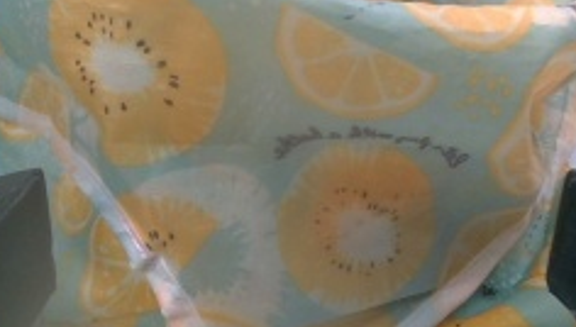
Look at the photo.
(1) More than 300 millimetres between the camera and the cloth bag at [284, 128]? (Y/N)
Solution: N
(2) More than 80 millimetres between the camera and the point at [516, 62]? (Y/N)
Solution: Y
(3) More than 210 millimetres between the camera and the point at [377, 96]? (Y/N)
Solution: N
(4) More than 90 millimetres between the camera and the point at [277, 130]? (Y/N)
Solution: Y
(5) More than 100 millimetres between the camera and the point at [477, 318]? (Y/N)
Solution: Y
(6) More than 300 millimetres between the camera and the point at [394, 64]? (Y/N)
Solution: N
